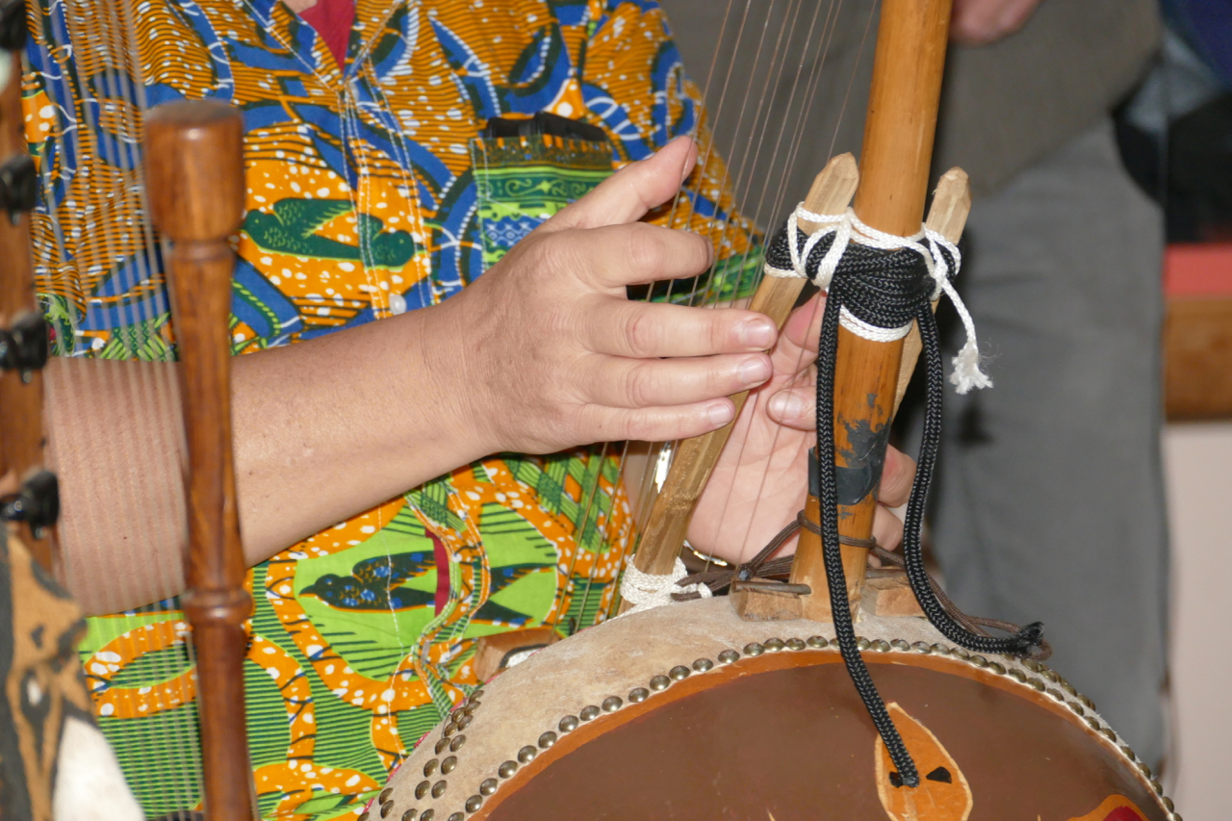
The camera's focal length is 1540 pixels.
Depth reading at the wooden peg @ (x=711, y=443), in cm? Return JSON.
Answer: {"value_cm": 84.8}
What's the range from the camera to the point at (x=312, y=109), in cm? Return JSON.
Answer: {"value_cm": 100.9}
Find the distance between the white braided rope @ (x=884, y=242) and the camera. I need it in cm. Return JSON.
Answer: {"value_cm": 74.1}
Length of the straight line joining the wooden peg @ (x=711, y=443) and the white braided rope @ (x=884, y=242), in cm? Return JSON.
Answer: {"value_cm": 16.4}
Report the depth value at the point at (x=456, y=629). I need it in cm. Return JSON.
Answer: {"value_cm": 102.0}
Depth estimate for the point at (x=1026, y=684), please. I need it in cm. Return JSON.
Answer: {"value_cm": 78.5}
